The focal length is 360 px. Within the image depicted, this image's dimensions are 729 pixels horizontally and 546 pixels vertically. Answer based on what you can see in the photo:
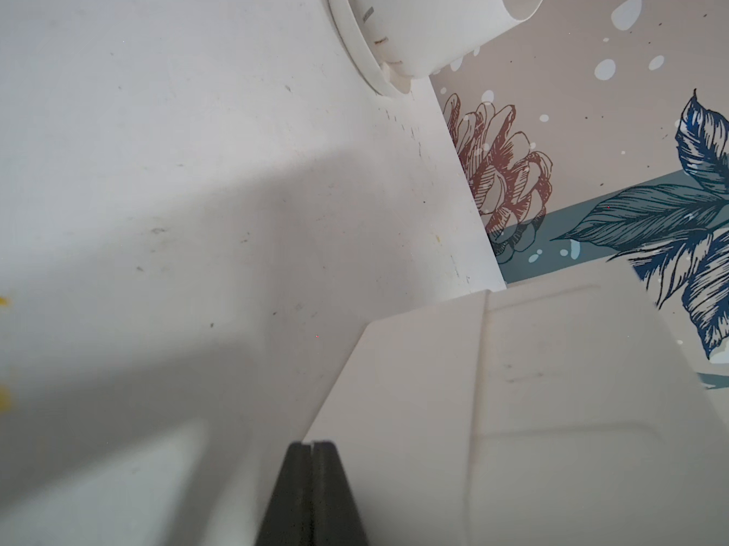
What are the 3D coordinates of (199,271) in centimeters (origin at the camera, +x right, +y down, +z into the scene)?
(-5.2, 0.0, 10.8)

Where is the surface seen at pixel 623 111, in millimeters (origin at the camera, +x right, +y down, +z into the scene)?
(345, -206, 534)

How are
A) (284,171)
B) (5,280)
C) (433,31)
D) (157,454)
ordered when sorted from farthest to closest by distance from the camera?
(433,31), (284,171), (157,454), (5,280)

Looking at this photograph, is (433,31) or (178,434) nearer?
(178,434)

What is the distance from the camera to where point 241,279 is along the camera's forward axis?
123 mm

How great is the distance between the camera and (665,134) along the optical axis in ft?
1.73

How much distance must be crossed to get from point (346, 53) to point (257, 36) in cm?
11.9

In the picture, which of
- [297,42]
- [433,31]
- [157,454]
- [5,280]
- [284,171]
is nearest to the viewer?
[5,280]

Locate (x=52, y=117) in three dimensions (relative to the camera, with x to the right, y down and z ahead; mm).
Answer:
(-78, -36, 80)

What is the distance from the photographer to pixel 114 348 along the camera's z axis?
0.08 meters

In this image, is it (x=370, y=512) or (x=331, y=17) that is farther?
(x=331, y=17)

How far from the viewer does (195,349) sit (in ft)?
0.33

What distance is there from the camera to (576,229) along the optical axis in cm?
59.9

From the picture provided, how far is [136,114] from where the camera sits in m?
0.10

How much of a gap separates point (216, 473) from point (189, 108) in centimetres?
11.0

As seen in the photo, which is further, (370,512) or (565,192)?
(565,192)

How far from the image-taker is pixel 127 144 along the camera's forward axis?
3.77 inches

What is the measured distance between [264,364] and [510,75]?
1.949 feet

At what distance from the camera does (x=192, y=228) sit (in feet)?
0.36

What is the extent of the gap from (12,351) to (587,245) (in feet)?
2.20

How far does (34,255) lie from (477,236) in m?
0.48

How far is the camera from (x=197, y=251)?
10.9 cm

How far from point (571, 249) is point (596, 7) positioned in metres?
0.31
